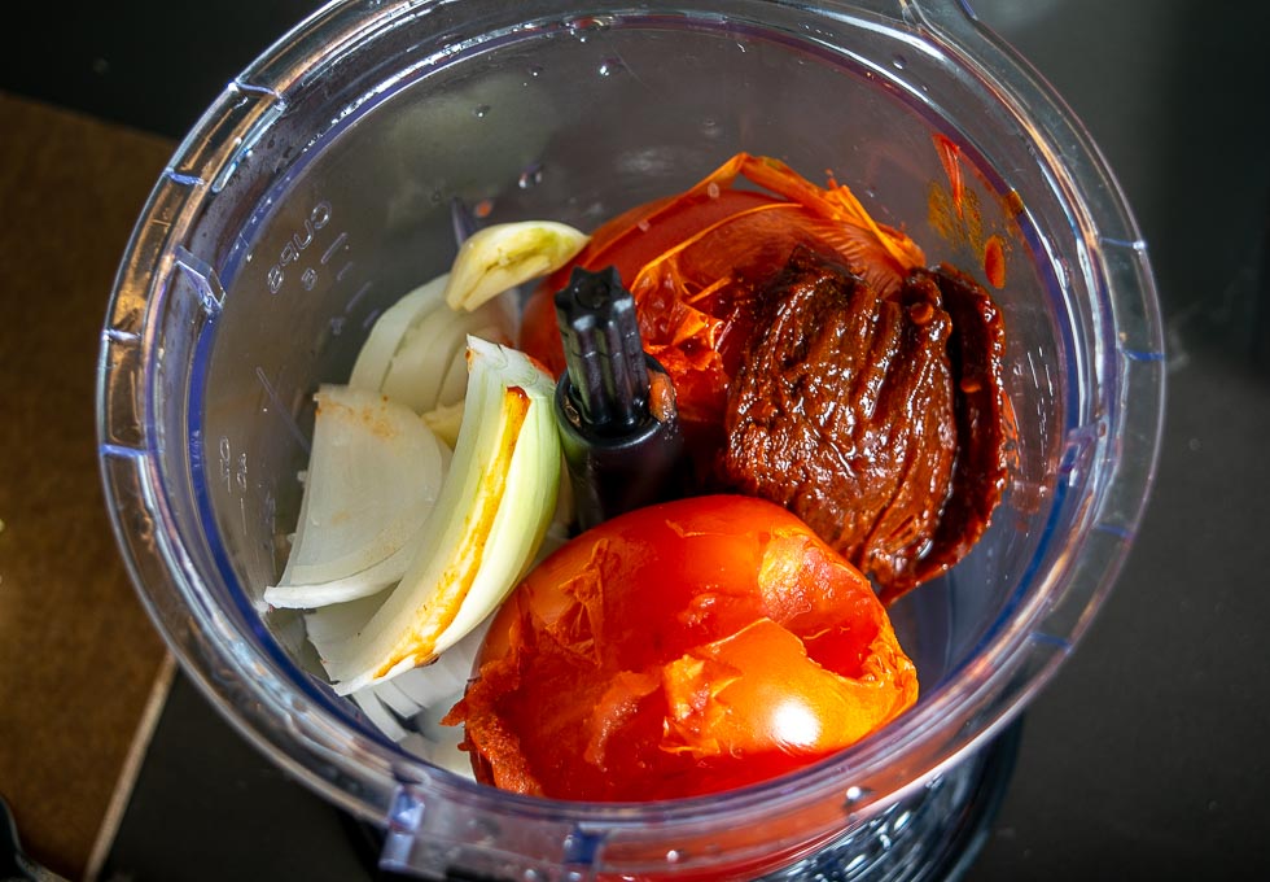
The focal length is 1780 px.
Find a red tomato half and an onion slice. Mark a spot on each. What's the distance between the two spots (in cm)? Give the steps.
Red tomato half: at (681, 659), depth ≈ 22.4 cm
Onion slice: at (463, 527), depth ≈ 23.5 cm
Difference in the image plane ≈ 3.3 cm
Depth difference = 23.5 − 22.4 = 1.1 cm
Straight-line distance = √(difference in the image plane² + depth difference²) = √(3.3² + 1.1²) = 3.5 cm
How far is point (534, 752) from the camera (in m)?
0.23
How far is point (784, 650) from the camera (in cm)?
22.4
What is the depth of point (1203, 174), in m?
0.32
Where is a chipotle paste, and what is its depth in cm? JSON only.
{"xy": [872, 414], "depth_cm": 24.7}
